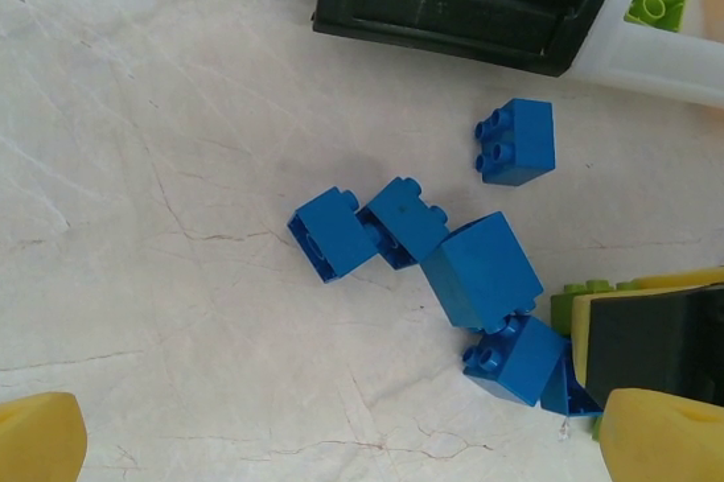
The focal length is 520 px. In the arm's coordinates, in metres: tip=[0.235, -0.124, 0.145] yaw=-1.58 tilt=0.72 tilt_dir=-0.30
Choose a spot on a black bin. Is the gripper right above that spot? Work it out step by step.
Black bin: at (451, 31)
Going straight down, the gripper lands at: (263, 376)
Offset right in the image: about 0.074 m
Offset up in the image: about 0.146 m
Image right, in the arm's axes = (cos(yaw), sin(yaw)) = (cos(-1.58), sin(-1.58)) = (-0.009, -1.000)
Image up, in the arm's axes = (-sin(yaw), cos(yaw)) = (1.000, -0.009)
Move = offset right * image right + offset up * image up = 0.074 * (-0.009, -1.000) + 0.146 * (1.000, -0.009) = (0.145, -0.075) m
Goal = tip + move = (0.235, -0.124) + (0.145, -0.075) = (0.380, -0.199) m
Distance to move = sqrt(0.145^2 + (-0.075)^2) = 0.163 m
Lined up (within 0.02 m)? 0.163 >= 0.02, so no
